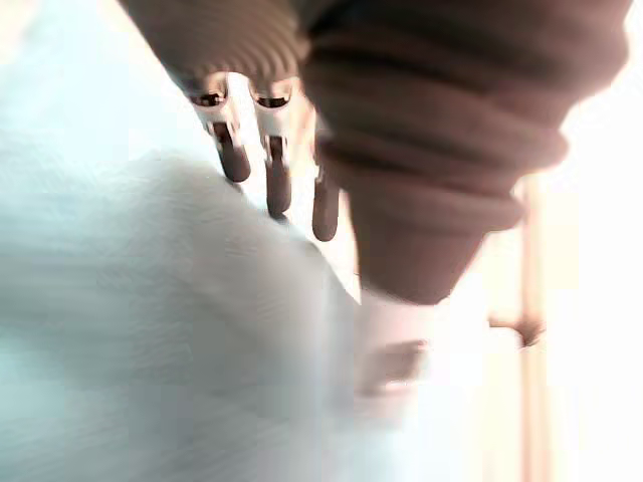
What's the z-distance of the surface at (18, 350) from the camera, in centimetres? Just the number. 9.7
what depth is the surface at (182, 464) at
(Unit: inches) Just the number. 4.2
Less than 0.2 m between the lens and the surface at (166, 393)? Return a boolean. True
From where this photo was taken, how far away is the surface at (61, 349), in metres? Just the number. 0.104
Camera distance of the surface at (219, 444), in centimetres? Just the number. 11.7
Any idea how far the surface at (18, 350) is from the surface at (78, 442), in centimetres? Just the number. 3.5
